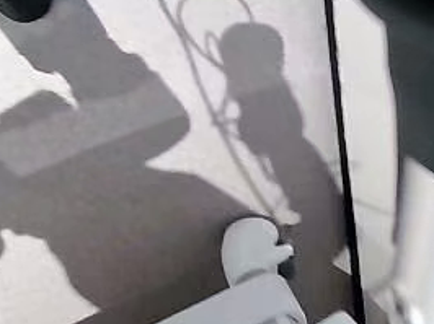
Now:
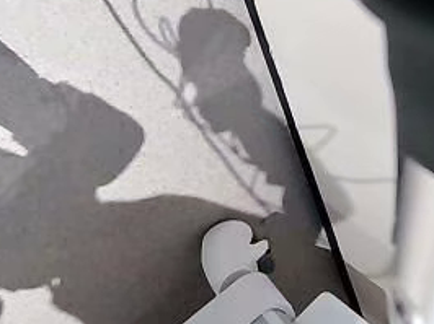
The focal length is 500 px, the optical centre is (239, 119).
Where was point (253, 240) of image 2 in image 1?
[278, 242]
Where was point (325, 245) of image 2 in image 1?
[346, 268]
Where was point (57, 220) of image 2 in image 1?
[93, 175]
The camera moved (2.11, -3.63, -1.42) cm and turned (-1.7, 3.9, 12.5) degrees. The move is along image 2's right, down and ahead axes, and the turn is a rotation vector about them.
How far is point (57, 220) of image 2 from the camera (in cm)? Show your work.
Same point in image 1: (93, 175)
Lens distortion: small
Corrected for the turn = (93, 175) rotated by (1.7, -3.9, -12.5) degrees = (71, 196)
Parallax in y = 196 - 220 = -24 px
Pixels from centre = 196 - 119 = 77 px
Depth = (focal length * move down - pixels from centre * move ahead) / parallax = (500 * (-3.63) - 77 * (-1.42)) / (-24) = (-1815 - (-109.34)) / (-24) = -1705.66 / (-24) = 71.1 cm
